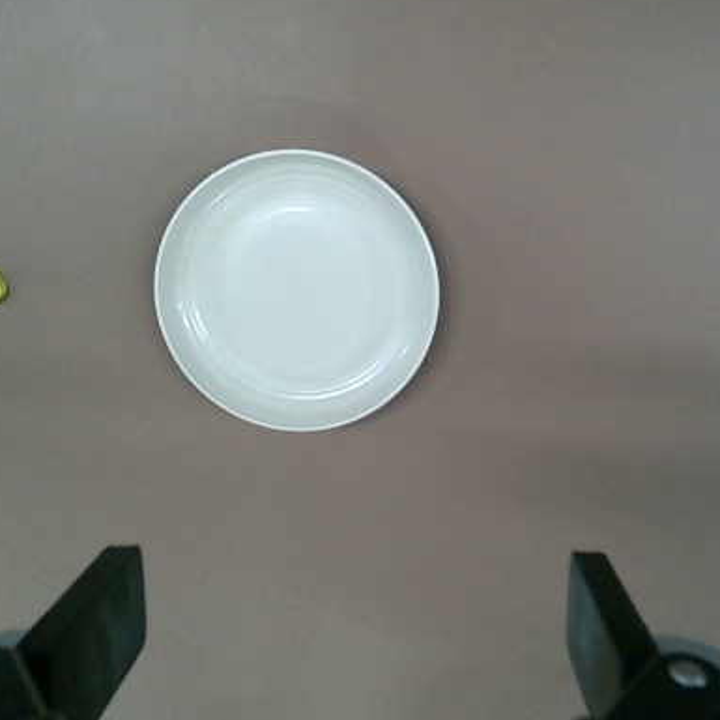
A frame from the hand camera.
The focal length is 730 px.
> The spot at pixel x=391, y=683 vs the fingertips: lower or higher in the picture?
lower
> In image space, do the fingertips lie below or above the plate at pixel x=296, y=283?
below
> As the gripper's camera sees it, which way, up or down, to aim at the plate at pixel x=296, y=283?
up
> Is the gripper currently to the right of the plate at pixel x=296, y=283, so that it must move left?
yep
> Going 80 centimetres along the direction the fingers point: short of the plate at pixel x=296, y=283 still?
nope
